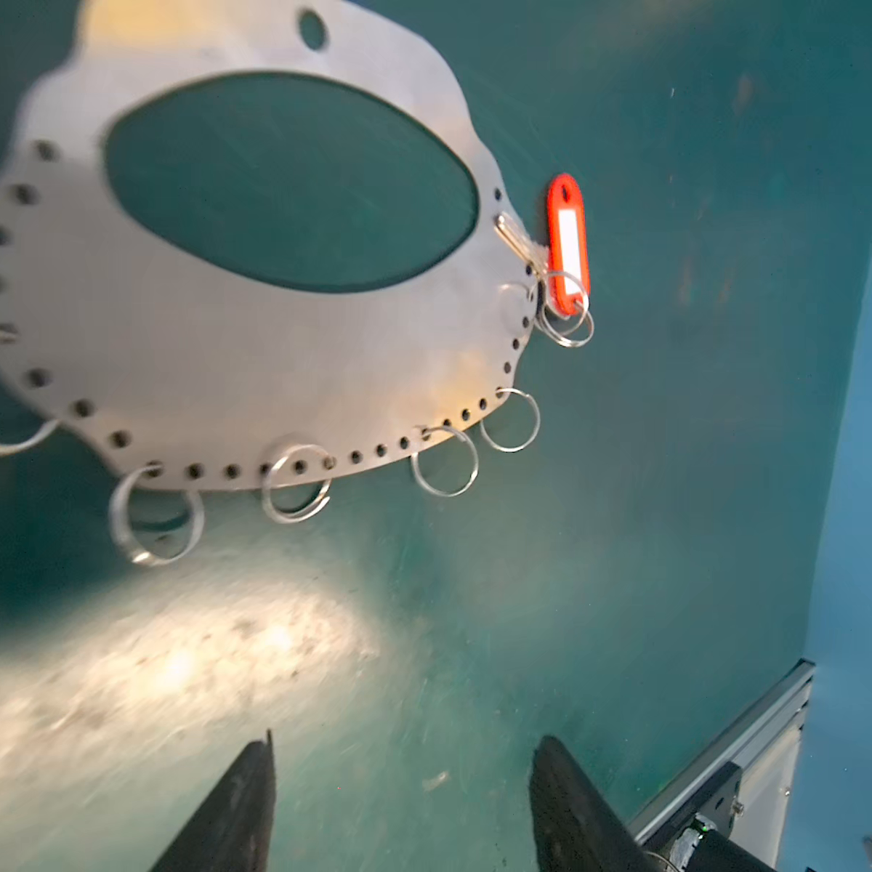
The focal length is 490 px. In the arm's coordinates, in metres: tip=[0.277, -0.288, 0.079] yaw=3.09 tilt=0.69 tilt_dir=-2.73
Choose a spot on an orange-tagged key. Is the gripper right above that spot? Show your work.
Orange-tagged key: pixel (563, 201)
Going straight down, the gripper lands at: (261, 630)
Offset right in the image ≈ 0.124 m
Offset up in the image ≈ 0.134 m
Image right, in the arm's axes = (cos(yaw), sin(yaw)) = (cos(3.09), sin(3.09)) = (-0.999, 0.052)
Image up, in the arm's axes = (-sin(yaw), cos(yaw)) = (-0.052, -0.999)
Move = offset right × image right + offset up × image up = 0.124 × (-0.999, 0.052) + 0.134 × (-0.052, -0.999) = (-0.131, -0.127) m
Goal = tip + move = (0.277, -0.288) + (-0.131, -0.127) = (0.146, -0.415) m
Distance to move = √((-0.131)² + (-0.127)²) = 0.182 m
Lined up (within 0.02 m)? 0.182 ≥ 0.02, so no
